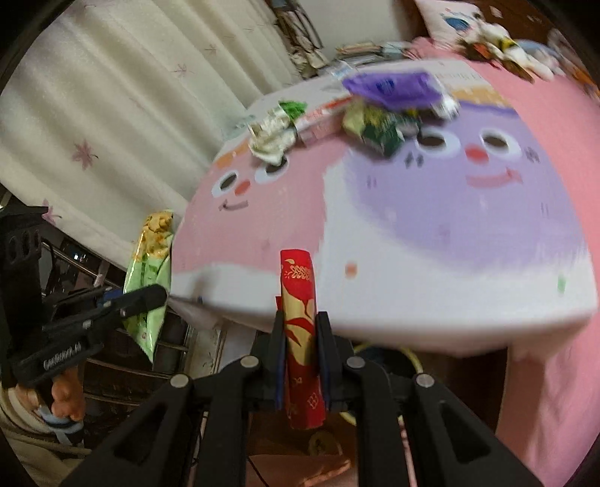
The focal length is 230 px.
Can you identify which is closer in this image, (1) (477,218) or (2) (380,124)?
(1) (477,218)

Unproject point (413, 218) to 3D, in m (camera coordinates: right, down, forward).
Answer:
(0.115, -0.041, 0.215)

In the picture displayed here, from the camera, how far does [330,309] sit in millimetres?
215

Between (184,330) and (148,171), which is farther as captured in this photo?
(184,330)

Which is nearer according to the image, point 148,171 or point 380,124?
point 380,124

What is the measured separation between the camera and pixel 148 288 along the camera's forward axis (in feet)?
0.47

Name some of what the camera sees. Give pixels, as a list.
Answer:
- metal rack (112, 352)

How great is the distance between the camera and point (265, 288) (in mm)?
260

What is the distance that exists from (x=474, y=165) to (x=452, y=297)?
0.555 ft

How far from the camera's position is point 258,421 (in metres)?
0.80

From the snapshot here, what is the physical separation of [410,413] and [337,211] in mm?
230

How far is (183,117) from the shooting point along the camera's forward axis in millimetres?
449

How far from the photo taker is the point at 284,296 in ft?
0.38

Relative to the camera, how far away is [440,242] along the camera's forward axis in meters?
0.19

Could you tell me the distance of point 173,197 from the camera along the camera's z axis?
1.391ft

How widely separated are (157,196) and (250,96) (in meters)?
0.49

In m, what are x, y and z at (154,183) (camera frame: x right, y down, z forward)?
(-0.296, -0.150, 0.378)

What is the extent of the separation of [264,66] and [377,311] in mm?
929
